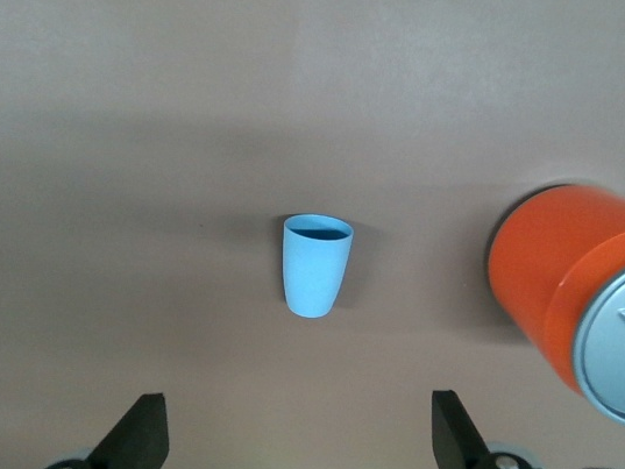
pixel (38, 233) depth from viewpoint	56.3cm
pixel (521, 236) distance from pixel (386, 356)	23.4cm
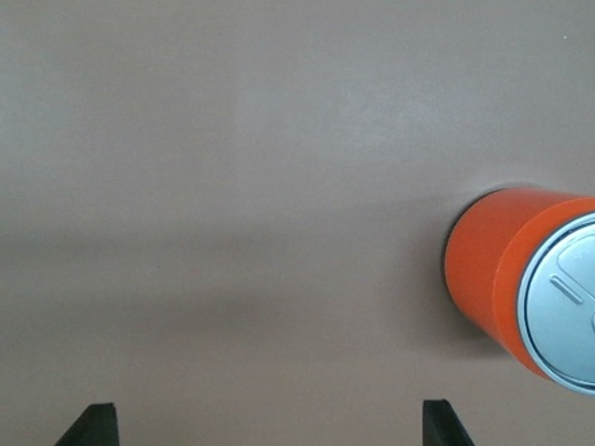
pixel (163, 426) depth from viewpoint	66.4cm
pixel (457, 212) distance from pixel (163, 426)	45.8cm
